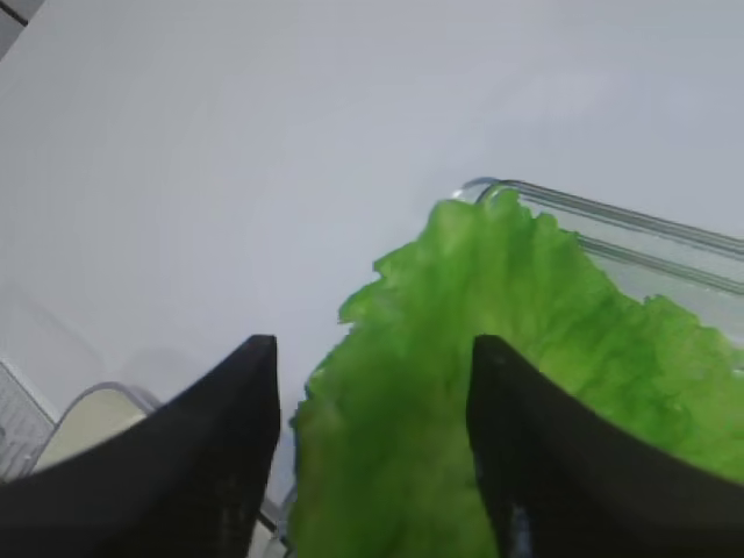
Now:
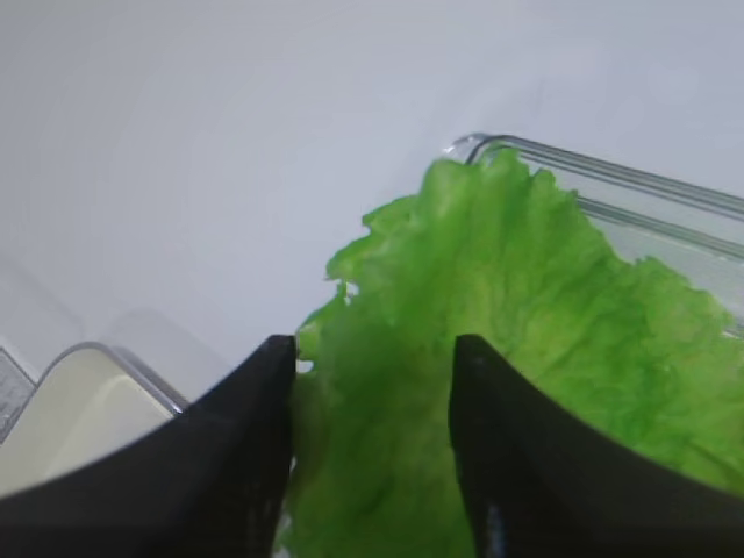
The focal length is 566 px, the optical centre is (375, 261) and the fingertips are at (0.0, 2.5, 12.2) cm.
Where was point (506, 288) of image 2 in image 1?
[514, 327]
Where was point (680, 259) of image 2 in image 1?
[688, 298]
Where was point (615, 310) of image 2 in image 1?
[625, 348]
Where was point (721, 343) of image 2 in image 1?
[733, 381]
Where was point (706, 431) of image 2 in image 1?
[721, 470]
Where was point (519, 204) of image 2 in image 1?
[523, 244]
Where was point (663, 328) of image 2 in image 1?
[673, 365]
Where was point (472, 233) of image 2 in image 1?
[479, 269]
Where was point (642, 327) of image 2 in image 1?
[652, 364]
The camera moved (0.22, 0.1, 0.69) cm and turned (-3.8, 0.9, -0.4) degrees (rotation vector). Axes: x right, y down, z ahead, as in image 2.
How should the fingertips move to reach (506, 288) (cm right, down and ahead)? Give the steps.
In image 1: (514, 327)
Lens distortion: small
Corrected for the turn = (514, 327) rotated by (3.8, -0.9, 0.4) degrees = (504, 290)
Disparity in x = 504 - 506 = -2 px, too small to triangulate
Depth ≈ 14.6 cm
Right of the camera = (x - centre x) * depth / focal length = (506 - 375) * 14.6 / 566 = 3.4 cm
Down from the camera = (y - centre y) * depth / focal length = (288 - 261) * 14.6 / 566 = 0.7 cm
From the fingertips = (right, down, depth) - fingertips = (3.4, 0.7, 14.6) - (0.0, 2.5, 12.2) = (3.4, -1.8, 2.4) cm
Would the fingertips close on that exact spot? no
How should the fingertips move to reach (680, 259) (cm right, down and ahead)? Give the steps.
In image 1: (688, 298)
Lens distortion: small
Corrected for the turn = (688, 298) rotated by (3.8, -0.9, 0.4) degrees = (676, 262)
Disparity in x = 676 - 680 = -4 px, too small to triangulate
Depth ≈ 17.9 cm
Right of the camera = (x - centre x) * depth / focal length = (680 - 375) * 17.9 / 566 = 9.6 cm
Down from the camera = (y - centre y) * depth / focal length = (259 - 261) * 17.9 / 566 = -0.1 cm
From the fingertips = (right, down, depth) - fingertips = (9.6, -0.1, 17.9) - (0.0, 2.5, 12.2) = (9.6, -2.6, 5.7) cm
Would the fingertips close on that exact spot? no
